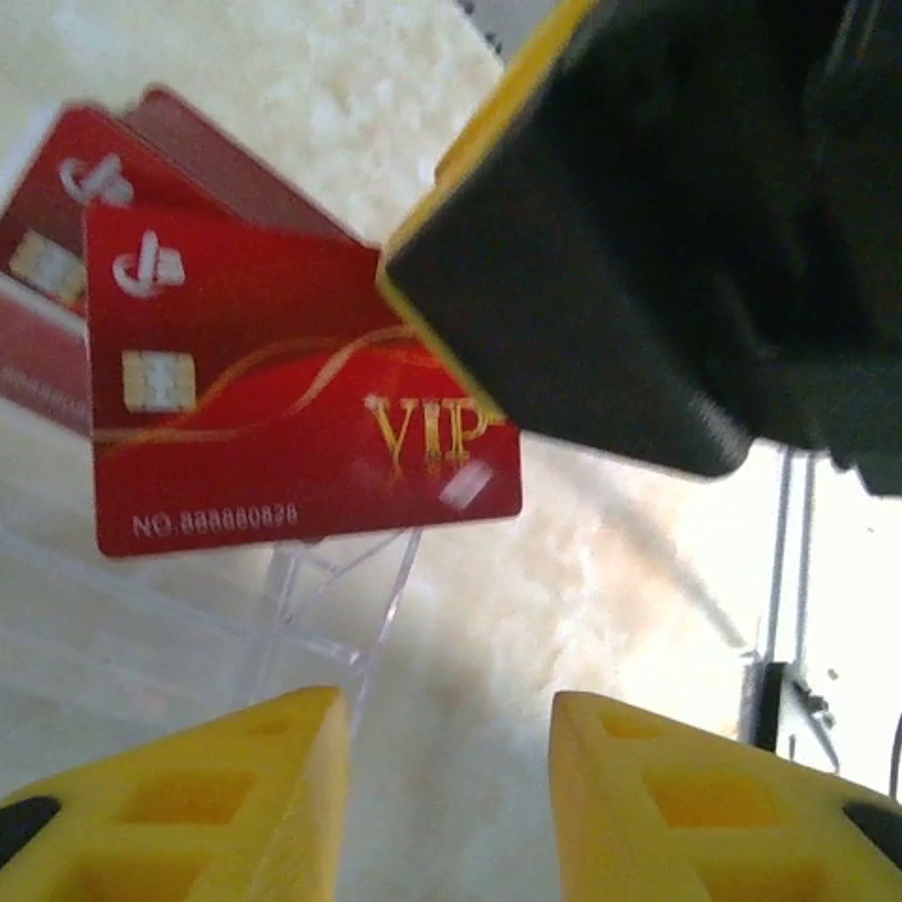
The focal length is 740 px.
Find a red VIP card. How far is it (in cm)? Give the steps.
Pixel: (269, 404)
Opposite edges: (297, 235), (310, 535)
Span in pixels = sqrt((310 - 297)^2 + (535 - 235)^2) = 300 px
True span ≈ 5.2 cm
Distance = focal length * true span / span in pixels = 740 * 5.2 / 300 = 12.8 cm
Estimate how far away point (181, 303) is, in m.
0.116
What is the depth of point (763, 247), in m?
0.077
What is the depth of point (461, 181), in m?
0.086
